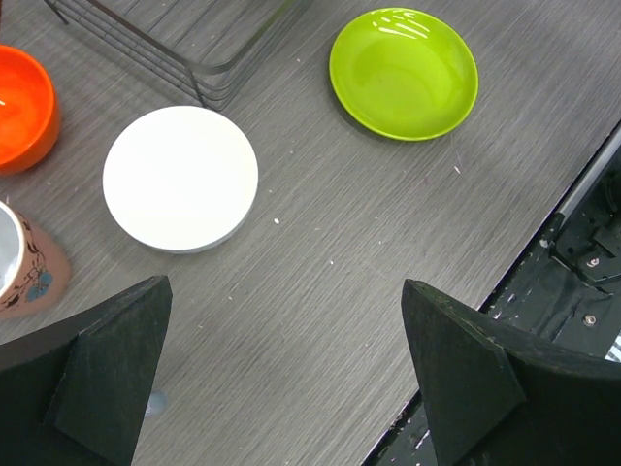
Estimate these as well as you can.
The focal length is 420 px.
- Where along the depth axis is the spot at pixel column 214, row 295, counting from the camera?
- 14.2 inches
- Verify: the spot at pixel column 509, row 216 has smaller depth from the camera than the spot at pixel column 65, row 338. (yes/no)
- no
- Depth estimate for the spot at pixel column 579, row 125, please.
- 17.8 inches
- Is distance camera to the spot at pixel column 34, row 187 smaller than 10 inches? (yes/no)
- no
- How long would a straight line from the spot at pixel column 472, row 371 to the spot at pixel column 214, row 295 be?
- 11.6 inches
